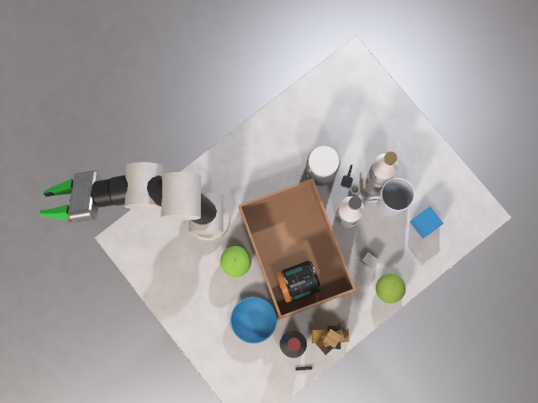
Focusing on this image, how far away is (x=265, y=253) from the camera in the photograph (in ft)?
7.13

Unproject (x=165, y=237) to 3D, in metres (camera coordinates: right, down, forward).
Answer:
(-0.267, 0.092, 2.184)

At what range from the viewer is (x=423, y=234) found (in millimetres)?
2142

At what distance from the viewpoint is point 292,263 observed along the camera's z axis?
2.17m

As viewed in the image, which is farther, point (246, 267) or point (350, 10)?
point (350, 10)

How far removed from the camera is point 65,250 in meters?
3.06

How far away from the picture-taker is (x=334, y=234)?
2.11 metres

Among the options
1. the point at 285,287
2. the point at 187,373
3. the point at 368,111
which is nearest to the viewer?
the point at 285,287

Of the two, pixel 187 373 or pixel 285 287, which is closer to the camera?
pixel 285 287

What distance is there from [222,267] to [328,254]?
0.901 feet

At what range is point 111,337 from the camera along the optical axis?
3006mm

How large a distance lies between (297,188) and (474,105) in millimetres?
1234

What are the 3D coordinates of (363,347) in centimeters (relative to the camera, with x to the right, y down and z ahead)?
(33.4, 51.5, 299.6)

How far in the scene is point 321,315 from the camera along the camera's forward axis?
2151 millimetres

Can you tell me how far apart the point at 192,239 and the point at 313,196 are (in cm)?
33.0

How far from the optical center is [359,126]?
2228 mm

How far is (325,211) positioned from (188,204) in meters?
0.45
